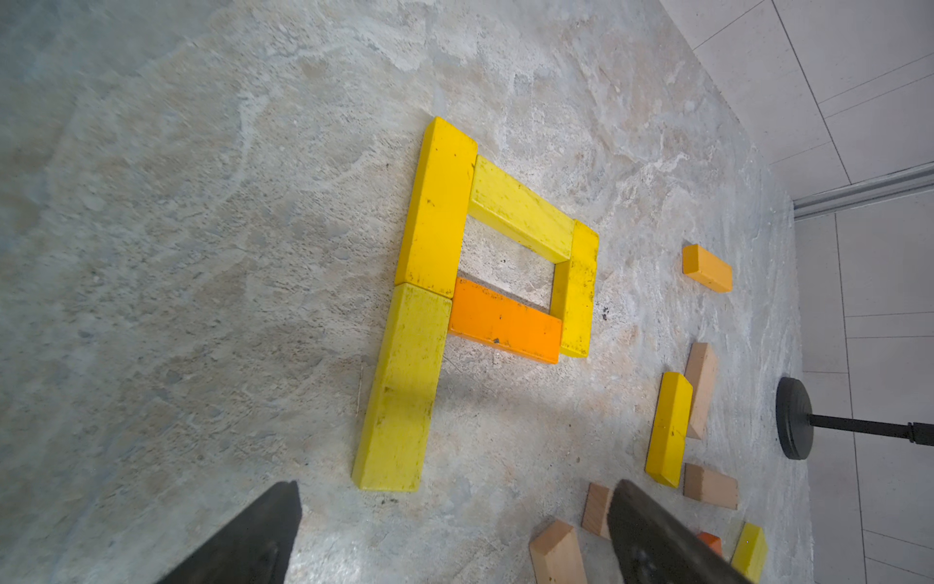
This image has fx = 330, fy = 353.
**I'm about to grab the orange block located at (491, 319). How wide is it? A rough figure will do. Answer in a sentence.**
The orange block located at (491, 319) measures 1 in across.

